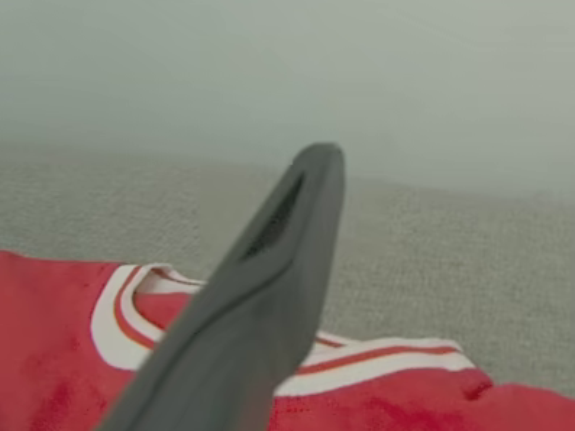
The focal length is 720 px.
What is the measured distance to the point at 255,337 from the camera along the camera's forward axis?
0.083m

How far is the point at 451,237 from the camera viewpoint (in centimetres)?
36.7

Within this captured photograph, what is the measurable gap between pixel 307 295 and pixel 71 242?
1.020 ft

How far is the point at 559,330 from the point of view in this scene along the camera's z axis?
0.966 feet

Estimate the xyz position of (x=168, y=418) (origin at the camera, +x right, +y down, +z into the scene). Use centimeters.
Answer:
(-1.0, 1.9, 7.4)

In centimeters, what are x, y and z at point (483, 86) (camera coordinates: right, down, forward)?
(14.8, -9.9, 52.7)

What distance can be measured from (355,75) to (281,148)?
0.316ft

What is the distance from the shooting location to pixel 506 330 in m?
0.298

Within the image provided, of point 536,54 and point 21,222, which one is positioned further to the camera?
point 536,54

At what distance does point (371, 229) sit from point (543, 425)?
0.172m

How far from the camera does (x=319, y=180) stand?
0.100 meters

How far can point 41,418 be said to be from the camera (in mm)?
256

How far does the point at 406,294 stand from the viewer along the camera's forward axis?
1.065ft

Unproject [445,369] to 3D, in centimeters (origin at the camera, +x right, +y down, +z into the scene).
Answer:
(5.3, 5.3, 24.4)

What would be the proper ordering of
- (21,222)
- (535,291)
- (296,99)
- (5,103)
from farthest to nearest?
(5,103) > (296,99) > (21,222) > (535,291)

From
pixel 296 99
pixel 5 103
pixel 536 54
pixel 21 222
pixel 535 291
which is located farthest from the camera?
pixel 5 103

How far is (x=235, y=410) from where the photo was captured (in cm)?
7.7

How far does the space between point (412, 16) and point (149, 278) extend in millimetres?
293

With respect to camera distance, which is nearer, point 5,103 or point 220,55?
point 220,55

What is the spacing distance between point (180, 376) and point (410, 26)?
19.03 inches

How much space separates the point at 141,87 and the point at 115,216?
258 mm

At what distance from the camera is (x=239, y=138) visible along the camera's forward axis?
63.1 cm

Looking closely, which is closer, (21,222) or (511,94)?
(21,222)
